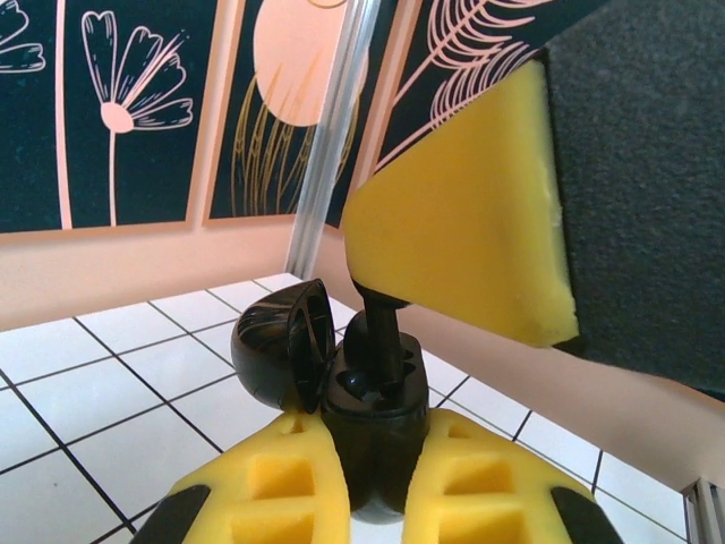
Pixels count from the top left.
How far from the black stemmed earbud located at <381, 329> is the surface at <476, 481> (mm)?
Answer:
It comes to 31 mm.
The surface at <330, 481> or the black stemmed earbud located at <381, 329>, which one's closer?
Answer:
The surface at <330, 481> sits closer.
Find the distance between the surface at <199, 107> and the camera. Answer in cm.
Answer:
Estimated at 60.2 cm.
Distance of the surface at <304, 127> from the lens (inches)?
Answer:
About 31.0 in.
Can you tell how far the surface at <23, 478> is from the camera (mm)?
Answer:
Roughly 348 mm from the viewpoint.
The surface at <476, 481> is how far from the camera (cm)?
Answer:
That's 6.9 cm.
